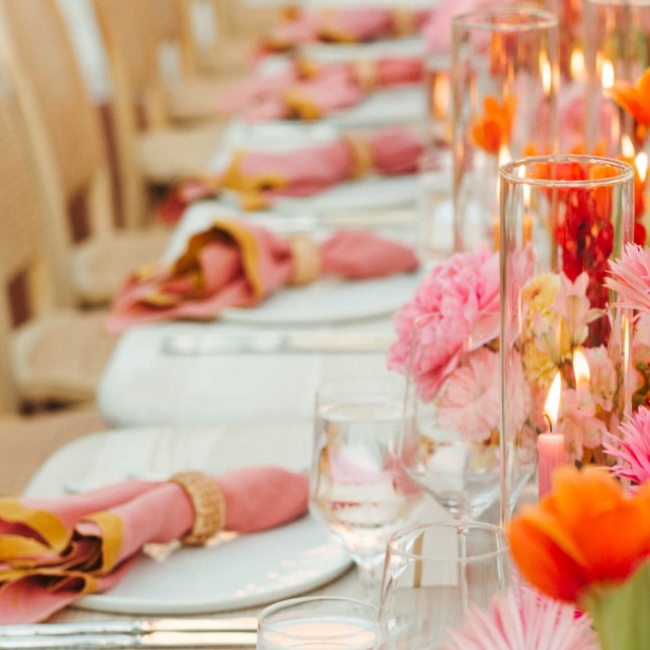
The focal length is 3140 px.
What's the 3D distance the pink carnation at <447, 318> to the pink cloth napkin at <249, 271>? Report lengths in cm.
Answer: It comes to 116.6 centimetres.
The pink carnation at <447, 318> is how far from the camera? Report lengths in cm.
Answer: Depth: 253.9 centimetres.
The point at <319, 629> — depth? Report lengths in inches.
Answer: The camera is 86.3 inches from the point at <319, 629>.
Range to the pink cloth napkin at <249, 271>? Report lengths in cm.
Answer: It's about 365.6 centimetres away.
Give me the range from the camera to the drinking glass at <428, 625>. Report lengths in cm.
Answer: It's about 218.6 centimetres away.
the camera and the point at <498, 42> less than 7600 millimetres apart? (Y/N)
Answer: Y
